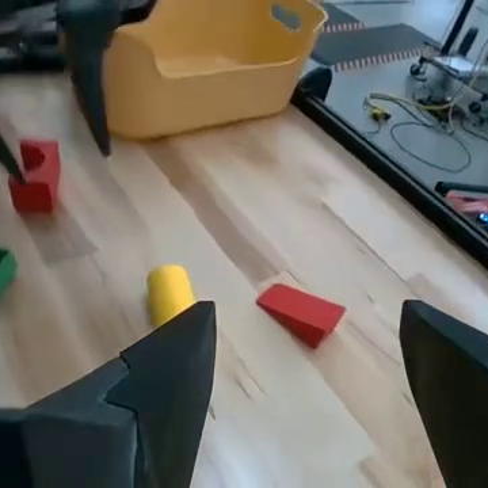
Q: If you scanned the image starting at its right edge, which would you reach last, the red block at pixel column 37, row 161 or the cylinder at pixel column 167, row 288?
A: the red block
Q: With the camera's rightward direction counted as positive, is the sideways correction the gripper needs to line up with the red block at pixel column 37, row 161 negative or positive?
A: negative
